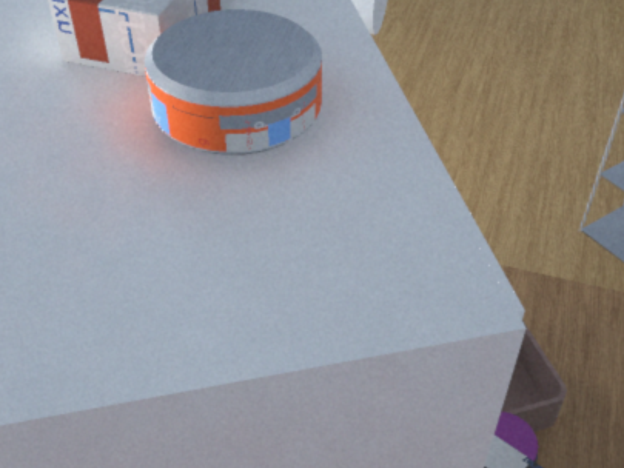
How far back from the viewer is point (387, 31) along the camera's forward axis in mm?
2871

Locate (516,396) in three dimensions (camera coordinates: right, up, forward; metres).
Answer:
(0.263, -0.208, 0.983)

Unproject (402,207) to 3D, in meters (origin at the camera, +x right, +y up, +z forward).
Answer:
(0.040, 0.012, 0.336)

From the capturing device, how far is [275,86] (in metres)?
0.343

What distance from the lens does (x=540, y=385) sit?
0.981 meters

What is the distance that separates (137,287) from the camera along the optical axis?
302mm

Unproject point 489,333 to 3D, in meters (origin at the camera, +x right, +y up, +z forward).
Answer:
(0.066, -0.037, 0.285)

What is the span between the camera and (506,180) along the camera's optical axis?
223.8 cm

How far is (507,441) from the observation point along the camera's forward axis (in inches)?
31.17

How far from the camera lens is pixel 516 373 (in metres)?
1.009

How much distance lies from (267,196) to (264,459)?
11.2 centimetres

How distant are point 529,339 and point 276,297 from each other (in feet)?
2.475

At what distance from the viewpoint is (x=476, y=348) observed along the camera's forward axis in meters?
0.288

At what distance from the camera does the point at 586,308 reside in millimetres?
1094
